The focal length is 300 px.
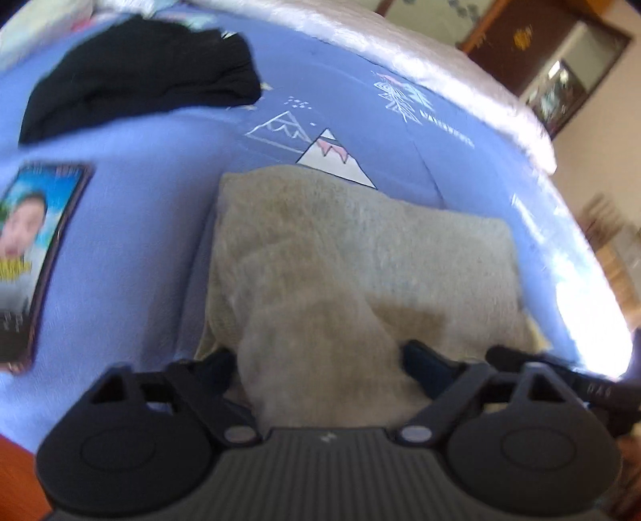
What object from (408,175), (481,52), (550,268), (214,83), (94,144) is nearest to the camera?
(94,144)

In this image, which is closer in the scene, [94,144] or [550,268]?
[94,144]

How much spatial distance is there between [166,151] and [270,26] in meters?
0.664

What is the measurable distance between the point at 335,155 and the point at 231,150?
12.0 centimetres

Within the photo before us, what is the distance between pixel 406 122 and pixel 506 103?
73.3 cm

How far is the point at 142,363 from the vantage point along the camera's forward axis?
0.423 ft

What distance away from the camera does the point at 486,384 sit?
3.02 inches

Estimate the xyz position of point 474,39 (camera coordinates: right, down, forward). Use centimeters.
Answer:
(110.6, -179.0, 151.1)

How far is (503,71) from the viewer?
1832mm

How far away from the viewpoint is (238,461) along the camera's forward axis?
4.9 cm

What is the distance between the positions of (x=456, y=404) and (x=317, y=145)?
311mm

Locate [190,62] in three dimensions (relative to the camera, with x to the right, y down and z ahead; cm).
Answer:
(-15.2, -23.2, 23.5)

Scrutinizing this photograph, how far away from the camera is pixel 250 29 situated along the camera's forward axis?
50.6cm

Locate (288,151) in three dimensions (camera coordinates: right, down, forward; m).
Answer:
(-0.042, -0.128, 0.287)

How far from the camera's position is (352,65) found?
1.961 ft

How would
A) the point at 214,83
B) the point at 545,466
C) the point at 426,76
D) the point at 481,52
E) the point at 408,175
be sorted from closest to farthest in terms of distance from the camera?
1. the point at 545,466
2. the point at 214,83
3. the point at 408,175
4. the point at 426,76
5. the point at 481,52

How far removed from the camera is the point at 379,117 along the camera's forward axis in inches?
17.59

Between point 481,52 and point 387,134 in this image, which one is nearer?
point 387,134

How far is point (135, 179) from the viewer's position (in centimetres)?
18.6

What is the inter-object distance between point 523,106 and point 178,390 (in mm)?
1344

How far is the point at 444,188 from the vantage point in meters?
0.393

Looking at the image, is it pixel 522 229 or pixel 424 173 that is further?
pixel 522 229

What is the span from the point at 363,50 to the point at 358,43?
27mm
